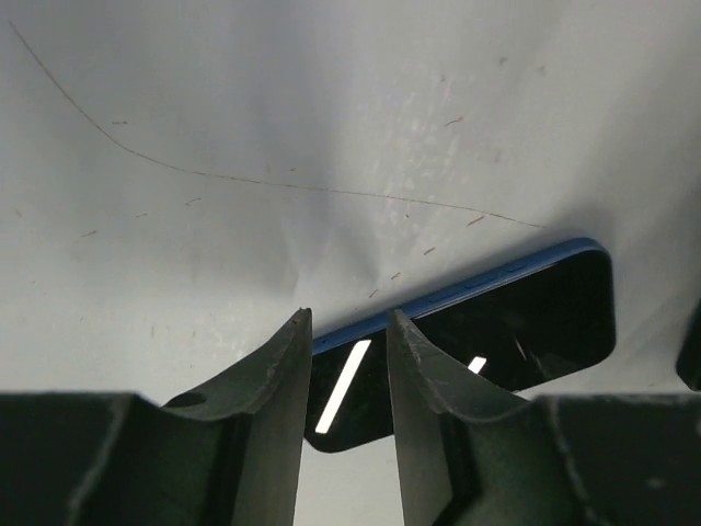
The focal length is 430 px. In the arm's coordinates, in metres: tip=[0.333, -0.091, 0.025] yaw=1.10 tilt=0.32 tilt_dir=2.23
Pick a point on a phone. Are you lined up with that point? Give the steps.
Phone: at (529, 322)
Going straight down, the gripper lands at: (340, 290)
Gap right in the picture ≈ 0.076 m
Gap up in the picture ≈ -0.020 m
Picture right, in the arm's axes = (cos(yaw), sin(yaw)) = (cos(1.10), sin(1.10)) = (0.454, 0.891)
Picture up, in the arm's axes = (-sin(yaw), cos(yaw)) = (-0.891, 0.454)
Move = gap right · picture right + gap up · picture up = 0.076 · (0.454, 0.891) + (-0.020) · (-0.891, 0.454) = (0.052, 0.059) m
Target = tip + move = (0.333, -0.091) + (0.052, 0.059) = (0.385, -0.032) m
Length of the move = √(0.052² + 0.059²) = 0.079 m
Lined up (within 0.02 m)? 0.079 ≥ 0.02, so no
